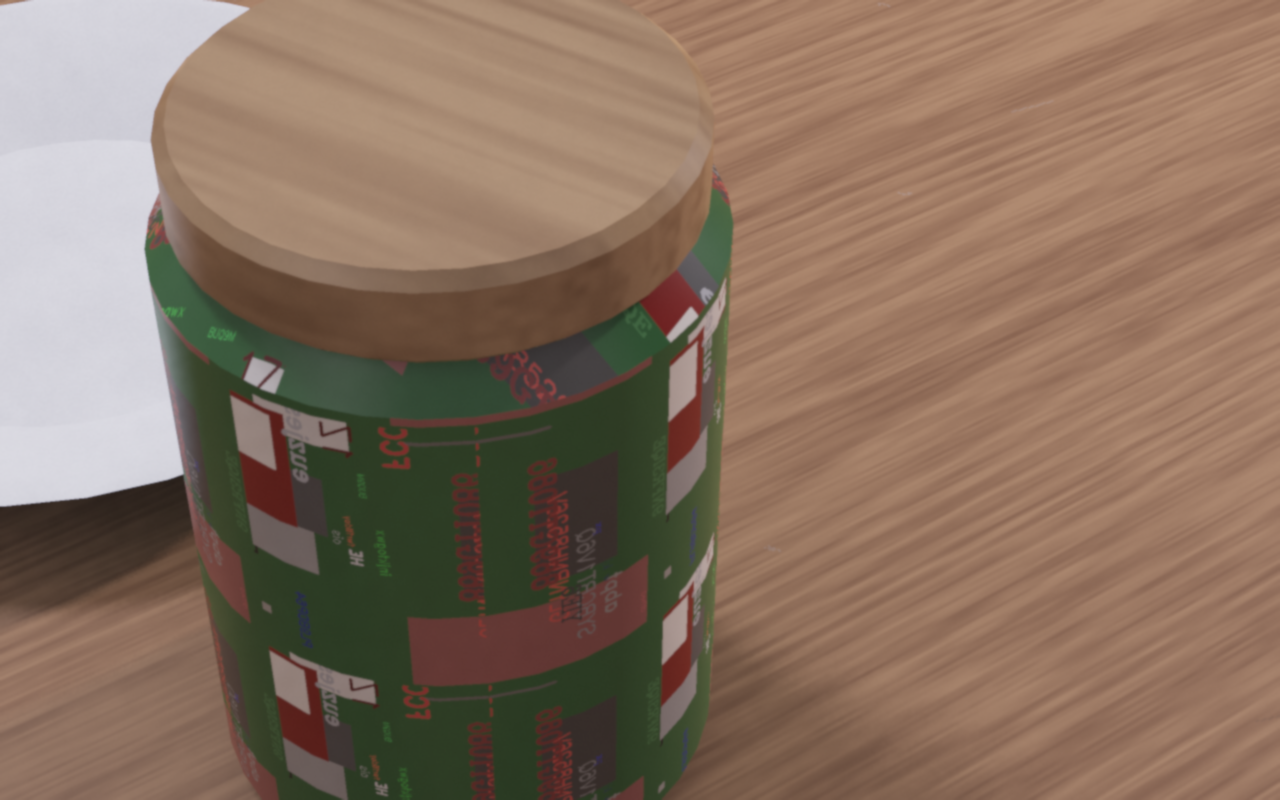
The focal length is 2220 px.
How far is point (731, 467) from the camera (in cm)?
42.4
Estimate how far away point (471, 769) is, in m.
0.328
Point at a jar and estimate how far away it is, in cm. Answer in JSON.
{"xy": [448, 391], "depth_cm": 28.1}
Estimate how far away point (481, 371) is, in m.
0.281
